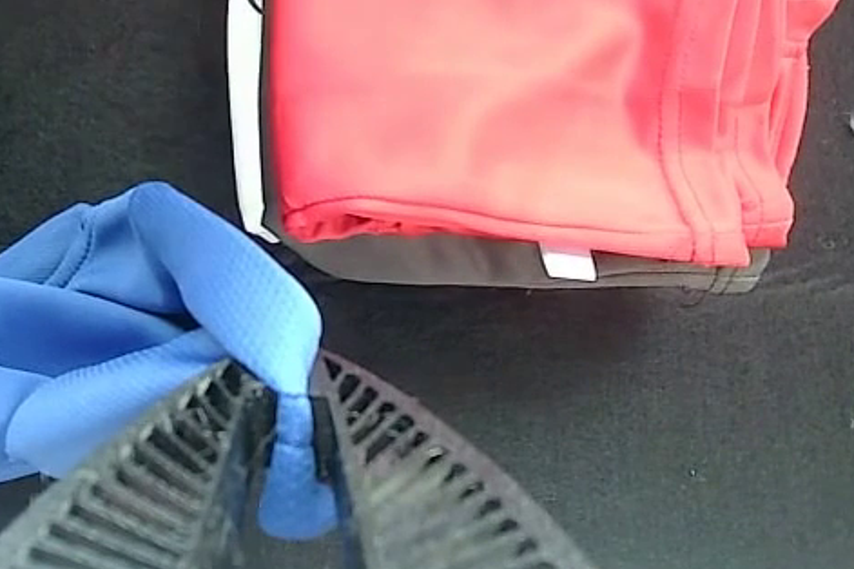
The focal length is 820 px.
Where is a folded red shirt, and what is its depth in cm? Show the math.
Position in the image: (508, 49)
Edge pixels: (269, 39), (809, 39)
Span in the image = 809 - 269 = 540 px
Physical span ≈ 17.2 cm
Depth = focal length * physical span / span in the image = 820 * 17.2 / 540 = 26.1 cm
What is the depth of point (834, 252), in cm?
33.0
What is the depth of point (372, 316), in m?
0.298
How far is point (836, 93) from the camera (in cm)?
34.2
